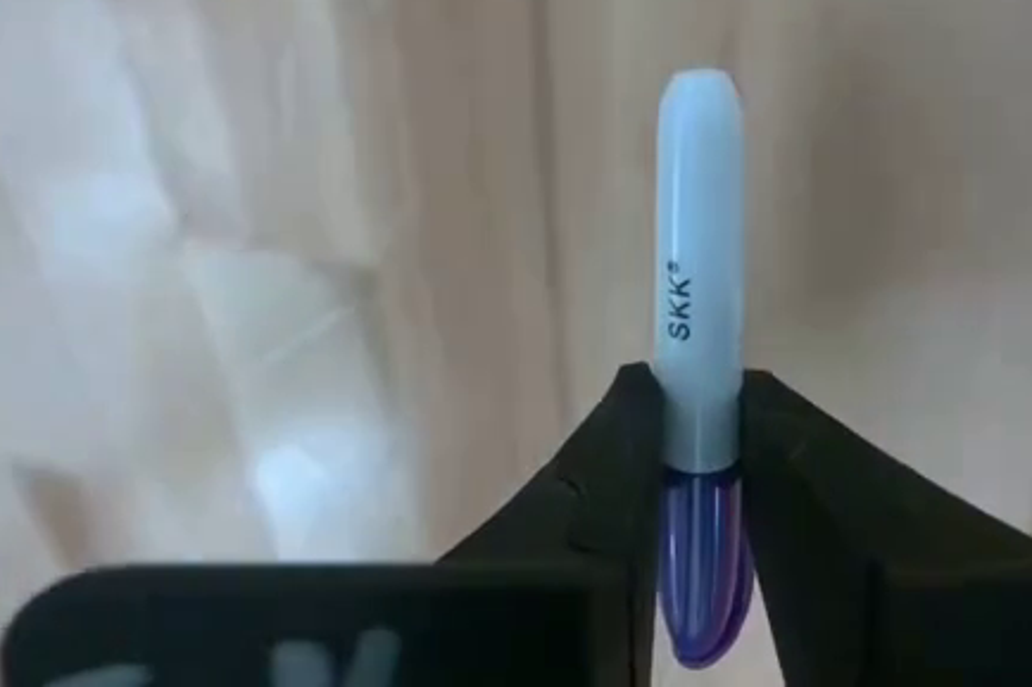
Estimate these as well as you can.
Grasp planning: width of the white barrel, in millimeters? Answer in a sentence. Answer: I'd estimate 10 mm.
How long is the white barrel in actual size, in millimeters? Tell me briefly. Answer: Maybe 48 mm.
